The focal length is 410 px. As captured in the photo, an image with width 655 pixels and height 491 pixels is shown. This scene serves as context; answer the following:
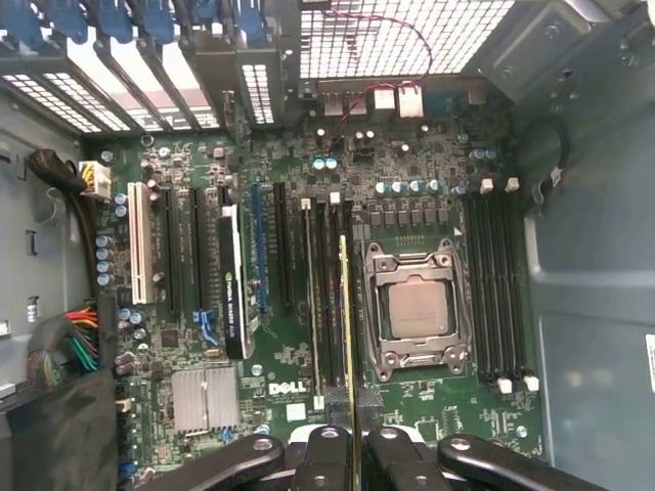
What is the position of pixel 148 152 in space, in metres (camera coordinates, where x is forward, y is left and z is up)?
(0.300, 0.132, 0.073)

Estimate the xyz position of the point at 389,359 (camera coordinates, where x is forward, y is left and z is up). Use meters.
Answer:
(0.297, -0.047, -0.079)

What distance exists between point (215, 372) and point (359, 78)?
0.229 meters

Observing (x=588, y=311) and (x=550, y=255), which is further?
(x=550, y=255)

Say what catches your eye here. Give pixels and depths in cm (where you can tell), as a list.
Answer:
- ram (347, 327)
- CPU socket (415, 312): 29.8 cm

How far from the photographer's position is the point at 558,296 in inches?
11.08

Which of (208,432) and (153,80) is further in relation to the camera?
(208,432)

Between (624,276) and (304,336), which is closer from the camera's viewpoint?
(624,276)

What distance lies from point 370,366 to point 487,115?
0.216 metres

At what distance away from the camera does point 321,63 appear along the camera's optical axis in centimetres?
25.5

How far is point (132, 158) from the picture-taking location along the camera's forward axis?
11.76 inches

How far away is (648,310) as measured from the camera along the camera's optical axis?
20.9 cm

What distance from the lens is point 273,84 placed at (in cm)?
23.6

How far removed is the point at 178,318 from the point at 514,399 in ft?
0.849

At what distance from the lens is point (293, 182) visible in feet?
1.001

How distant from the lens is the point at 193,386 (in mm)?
282

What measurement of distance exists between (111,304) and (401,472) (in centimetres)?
25.2

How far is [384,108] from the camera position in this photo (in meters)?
0.287
